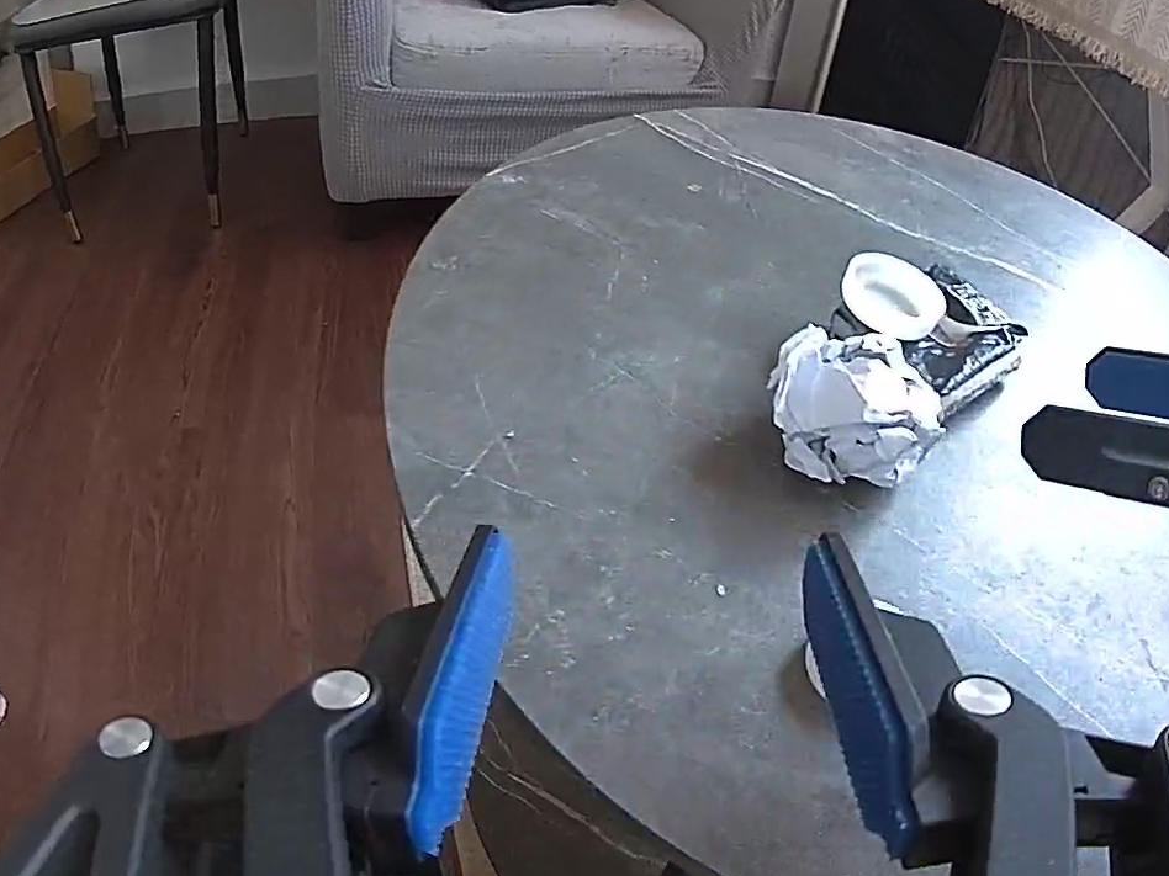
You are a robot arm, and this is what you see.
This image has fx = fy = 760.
Question: Horizontal centring check: should the white paper located at (850, 409) move left or right, with the camera held still?
Answer: left

Question: Does the white paper located at (850, 409) come in wider than 10 centimeters?
Answer: no

